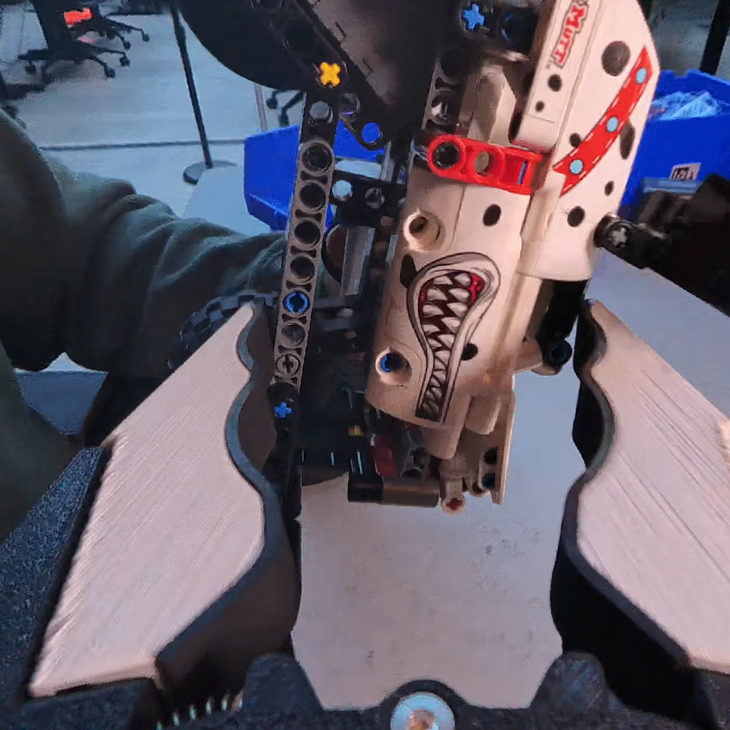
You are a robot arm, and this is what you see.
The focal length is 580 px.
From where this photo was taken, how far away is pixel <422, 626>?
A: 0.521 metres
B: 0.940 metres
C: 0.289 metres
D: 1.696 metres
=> C
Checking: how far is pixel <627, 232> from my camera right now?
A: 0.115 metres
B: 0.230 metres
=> A
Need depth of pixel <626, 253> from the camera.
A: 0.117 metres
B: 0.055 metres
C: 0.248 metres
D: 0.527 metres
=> A
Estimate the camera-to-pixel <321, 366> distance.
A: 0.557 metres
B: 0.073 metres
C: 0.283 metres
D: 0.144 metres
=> D
